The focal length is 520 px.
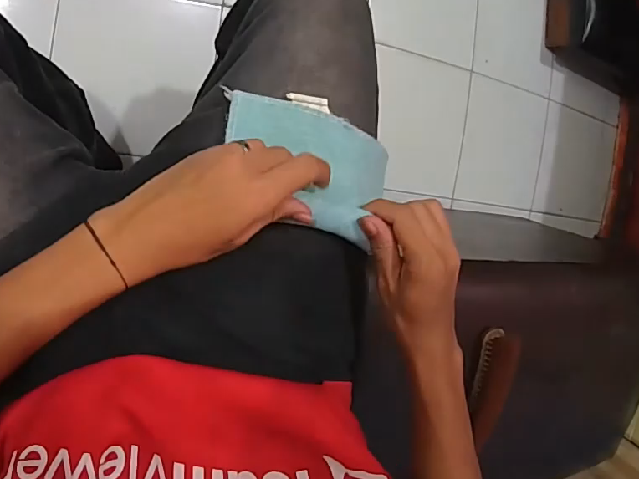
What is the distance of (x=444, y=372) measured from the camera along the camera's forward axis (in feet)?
1.26

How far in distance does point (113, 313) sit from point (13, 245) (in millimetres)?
88

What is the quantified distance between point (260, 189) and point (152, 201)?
65 millimetres

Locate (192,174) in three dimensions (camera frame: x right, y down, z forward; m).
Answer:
(-0.076, -0.039, 0.302)

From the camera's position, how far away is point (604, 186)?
4.952ft

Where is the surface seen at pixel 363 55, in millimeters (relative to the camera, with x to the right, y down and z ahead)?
(45, -164, 447)

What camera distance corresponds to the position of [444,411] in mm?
383

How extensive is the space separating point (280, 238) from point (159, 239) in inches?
3.72

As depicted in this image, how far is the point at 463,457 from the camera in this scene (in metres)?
0.38

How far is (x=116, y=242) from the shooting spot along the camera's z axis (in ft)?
0.92

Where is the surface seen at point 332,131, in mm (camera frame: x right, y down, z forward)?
(11, -80, 382)

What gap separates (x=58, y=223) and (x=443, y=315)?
0.29m

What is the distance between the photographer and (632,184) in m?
1.38

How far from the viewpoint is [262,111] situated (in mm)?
375

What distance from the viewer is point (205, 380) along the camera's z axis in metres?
0.30

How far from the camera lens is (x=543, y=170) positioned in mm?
1353
